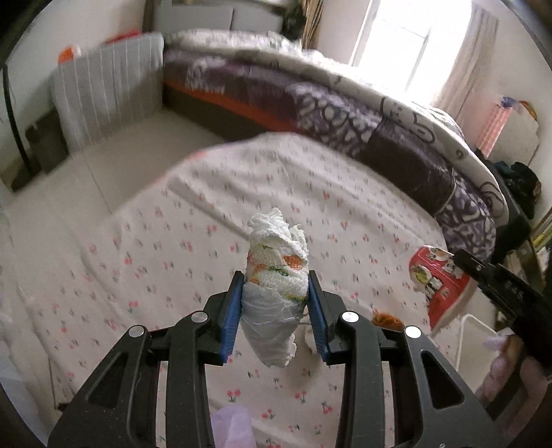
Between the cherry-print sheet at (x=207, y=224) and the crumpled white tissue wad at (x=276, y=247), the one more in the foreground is the crumpled white tissue wad.
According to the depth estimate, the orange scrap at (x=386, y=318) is 24.2 centimetres from the camera.
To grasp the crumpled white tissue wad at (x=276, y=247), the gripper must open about 3.2 centimetres.
